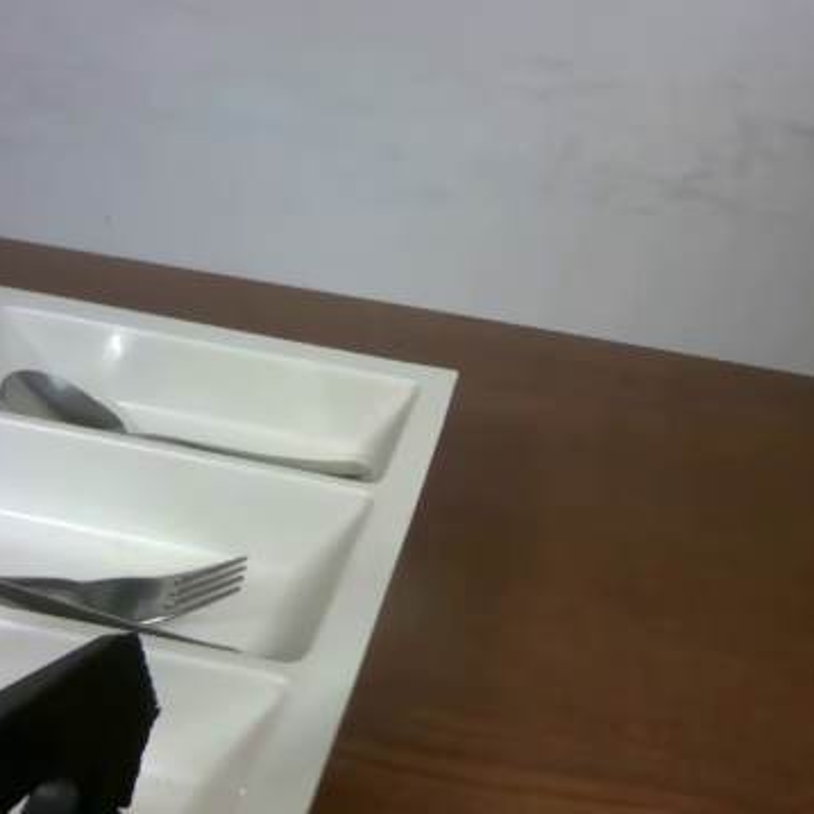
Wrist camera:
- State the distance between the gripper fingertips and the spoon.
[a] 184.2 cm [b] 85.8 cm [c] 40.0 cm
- [c] 40.0 cm
